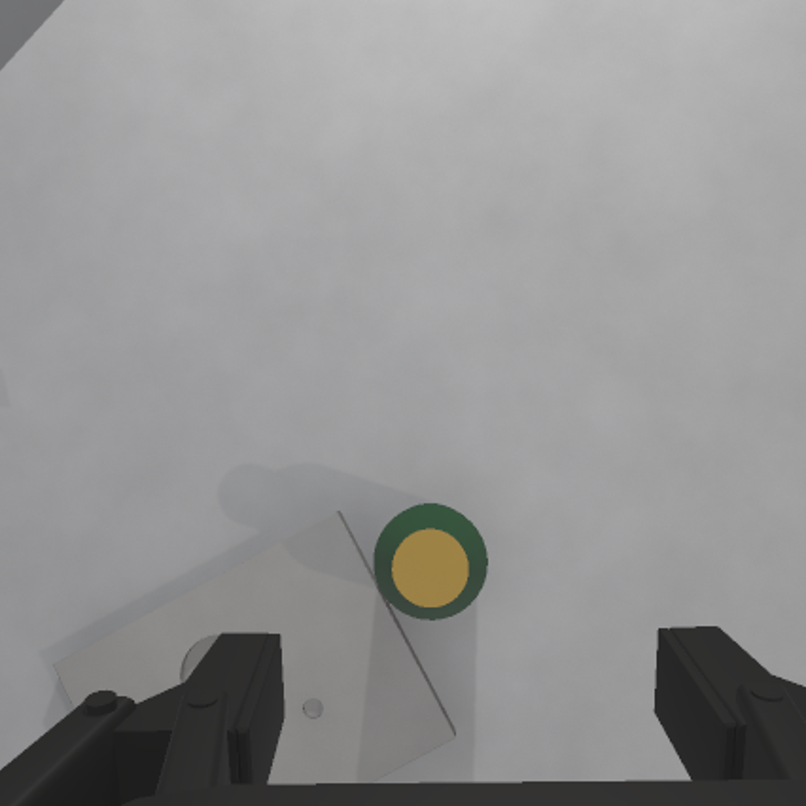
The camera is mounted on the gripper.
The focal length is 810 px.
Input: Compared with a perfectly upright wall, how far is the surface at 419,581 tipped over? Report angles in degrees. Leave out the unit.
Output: 90
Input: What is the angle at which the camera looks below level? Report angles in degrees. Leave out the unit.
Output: 83
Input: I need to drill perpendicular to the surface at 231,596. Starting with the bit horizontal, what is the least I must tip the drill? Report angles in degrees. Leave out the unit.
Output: 90
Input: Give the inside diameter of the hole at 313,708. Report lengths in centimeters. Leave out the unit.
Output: 1.0
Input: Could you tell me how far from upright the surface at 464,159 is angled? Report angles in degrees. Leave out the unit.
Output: 90
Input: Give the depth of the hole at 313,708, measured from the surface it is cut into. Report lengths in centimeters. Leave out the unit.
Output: 0.3
